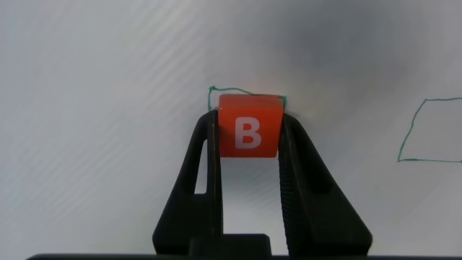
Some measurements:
open gripper how much for the block? Round it.
Roughly 3cm

The block — depth? Round it.
Roughly 11cm

